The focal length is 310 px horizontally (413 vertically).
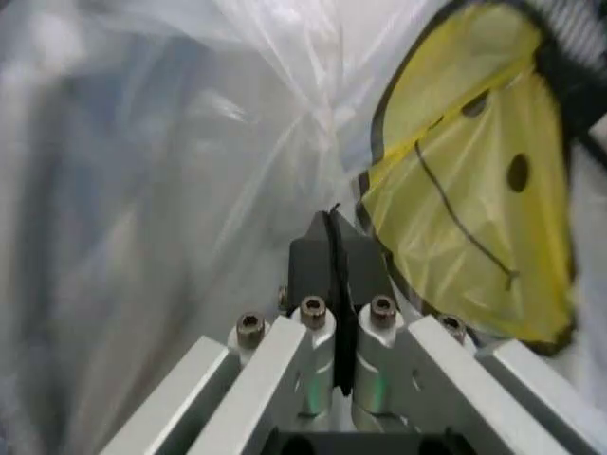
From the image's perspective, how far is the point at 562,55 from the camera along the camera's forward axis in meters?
0.144

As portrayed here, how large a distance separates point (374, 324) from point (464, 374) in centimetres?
2.7

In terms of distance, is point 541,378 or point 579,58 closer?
point 541,378

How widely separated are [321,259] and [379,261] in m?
0.021

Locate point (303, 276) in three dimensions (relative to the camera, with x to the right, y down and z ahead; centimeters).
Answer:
(0.1, 1.2, 10.4)

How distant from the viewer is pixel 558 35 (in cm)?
14.4

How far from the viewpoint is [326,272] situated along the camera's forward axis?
10.5 cm

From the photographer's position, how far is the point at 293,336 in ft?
0.248

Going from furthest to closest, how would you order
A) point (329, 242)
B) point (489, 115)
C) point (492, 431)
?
point (489, 115)
point (329, 242)
point (492, 431)

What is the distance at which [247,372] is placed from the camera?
0.220ft

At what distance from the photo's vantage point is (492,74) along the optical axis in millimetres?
157

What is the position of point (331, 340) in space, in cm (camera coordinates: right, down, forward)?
(0.9, 2.4, 8.8)

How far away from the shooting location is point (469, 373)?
6.4 centimetres

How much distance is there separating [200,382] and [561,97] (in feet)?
0.604

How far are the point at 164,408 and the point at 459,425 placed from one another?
0.199 feet

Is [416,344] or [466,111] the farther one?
[466,111]

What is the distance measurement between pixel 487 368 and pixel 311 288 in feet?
0.165

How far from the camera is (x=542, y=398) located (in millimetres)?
61

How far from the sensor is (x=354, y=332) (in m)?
0.093

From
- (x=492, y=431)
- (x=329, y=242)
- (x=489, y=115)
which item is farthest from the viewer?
(x=489, y=115)

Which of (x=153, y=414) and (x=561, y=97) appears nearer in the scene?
(x=153, y=414)

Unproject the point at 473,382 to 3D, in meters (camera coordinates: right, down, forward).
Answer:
(0.035, 0.024, 0.062)

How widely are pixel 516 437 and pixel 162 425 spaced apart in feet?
0.214
